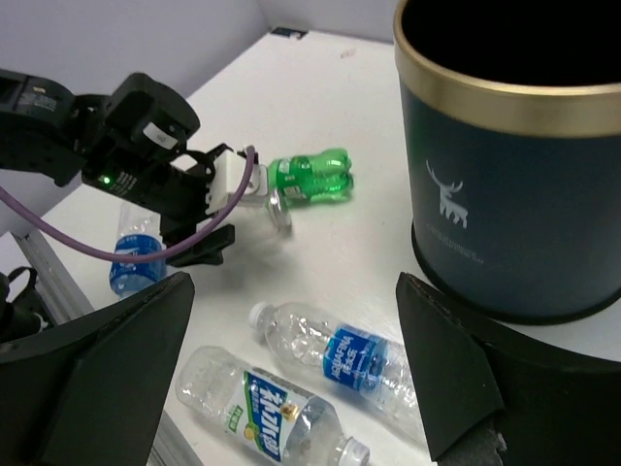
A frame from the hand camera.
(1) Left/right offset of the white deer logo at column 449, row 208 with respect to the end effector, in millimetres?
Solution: Right 115 millimetres.
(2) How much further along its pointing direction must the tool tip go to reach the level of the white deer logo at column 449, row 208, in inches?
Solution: 5.0 inches.
